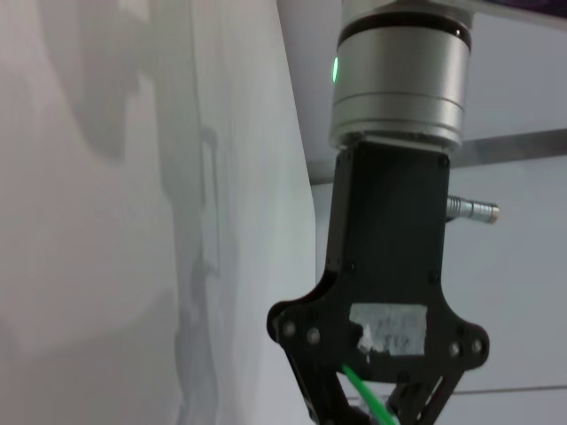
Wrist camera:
The distance between the lens and point (459, 267) is 801 mm.
The distance between the lens and point (341, 189) is 194 mm.
The distance between the lens and point (379, 57) is 186 mm.
